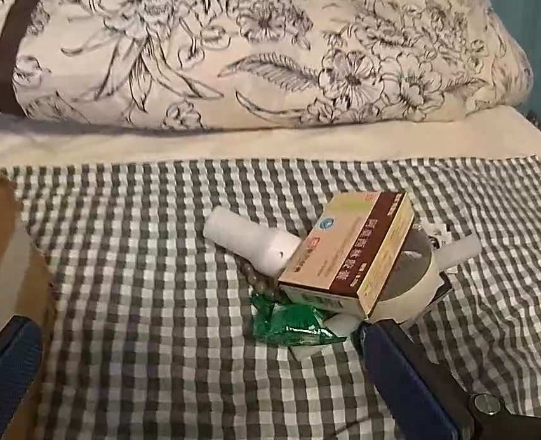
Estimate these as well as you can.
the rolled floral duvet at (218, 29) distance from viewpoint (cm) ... 45.7
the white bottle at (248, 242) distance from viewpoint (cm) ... 33.6
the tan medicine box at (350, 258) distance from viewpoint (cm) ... 28.0
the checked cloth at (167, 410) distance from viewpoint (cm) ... 24.8
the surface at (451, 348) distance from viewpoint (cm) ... 31.3
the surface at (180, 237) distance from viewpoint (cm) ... 37.7
